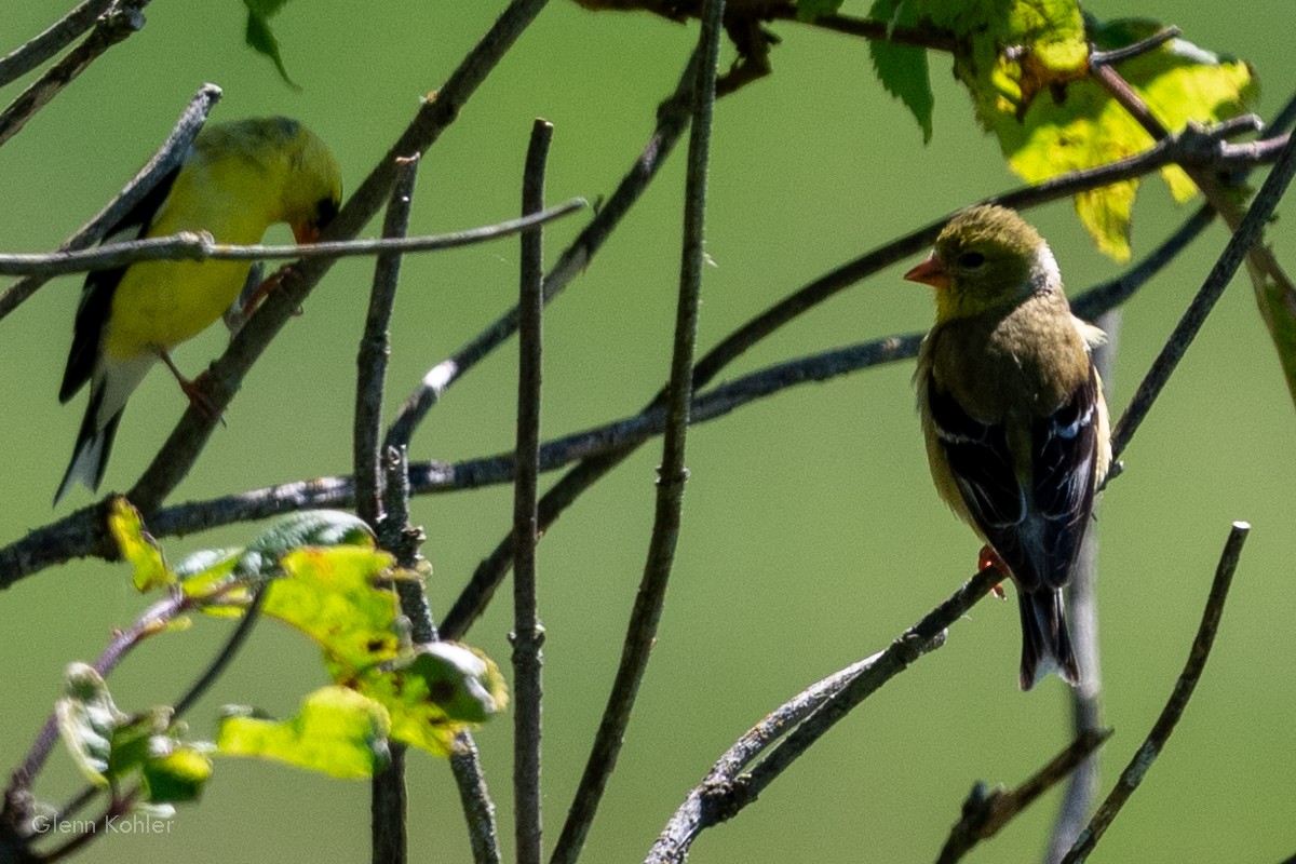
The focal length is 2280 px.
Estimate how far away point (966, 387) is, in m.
0.70
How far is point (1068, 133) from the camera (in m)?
0.51
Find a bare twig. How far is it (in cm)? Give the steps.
Pixel: (751, 338)
Endpoints: (446, 617), (1139, 157)
Apparent size = √((1139 − 446)² + (617 − 157)²) = 832 px
Actual size ≈ 17.6 cm
Depth = focal length × actual size / apparent size = 2280 × 17.6 / 832 = 48.2 cm
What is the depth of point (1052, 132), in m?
0.51
